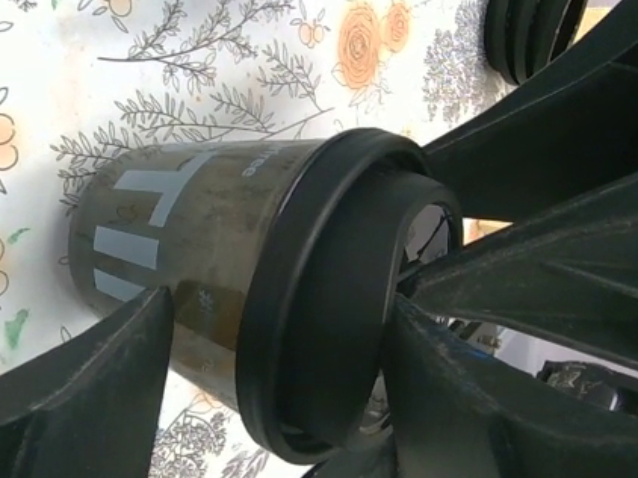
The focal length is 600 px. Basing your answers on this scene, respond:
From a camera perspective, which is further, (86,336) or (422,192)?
(422,192)

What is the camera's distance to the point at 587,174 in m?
0.196

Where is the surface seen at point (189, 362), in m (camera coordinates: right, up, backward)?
(-0.033, -0.031, -0.149)

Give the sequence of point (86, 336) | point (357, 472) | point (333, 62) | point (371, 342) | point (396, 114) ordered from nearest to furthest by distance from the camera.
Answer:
1. point (86, 336)
2. point (371, 342)
3. point (333, 62)
4. point (396, 114)
5. point (357, 472)

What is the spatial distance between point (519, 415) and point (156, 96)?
0.566 ft

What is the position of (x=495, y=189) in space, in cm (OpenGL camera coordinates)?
(5.6, 1.6, -19.3)

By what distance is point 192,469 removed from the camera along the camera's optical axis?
26.5 cm

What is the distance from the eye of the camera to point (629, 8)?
17.1 cm

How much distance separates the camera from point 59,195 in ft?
0.603

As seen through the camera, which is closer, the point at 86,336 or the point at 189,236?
the point at 86,336

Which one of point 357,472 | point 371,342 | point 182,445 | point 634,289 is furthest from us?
point 357,472

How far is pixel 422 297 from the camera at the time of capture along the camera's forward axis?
15.7 centimetres

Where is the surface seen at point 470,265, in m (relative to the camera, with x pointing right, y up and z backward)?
(0.038, -0.007, -0.152)

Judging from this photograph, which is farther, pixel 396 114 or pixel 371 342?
pixel 396 114

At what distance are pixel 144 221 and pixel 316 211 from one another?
0.186 ft

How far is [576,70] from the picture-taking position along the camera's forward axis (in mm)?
172

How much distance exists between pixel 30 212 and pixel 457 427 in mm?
146

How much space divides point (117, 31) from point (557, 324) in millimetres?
163

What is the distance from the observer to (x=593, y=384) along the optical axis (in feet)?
1.458

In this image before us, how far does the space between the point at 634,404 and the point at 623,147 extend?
1.006 feet

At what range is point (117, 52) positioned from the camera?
0.191 metres

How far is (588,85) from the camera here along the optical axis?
0.170 metres

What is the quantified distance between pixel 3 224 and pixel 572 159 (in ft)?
0.574
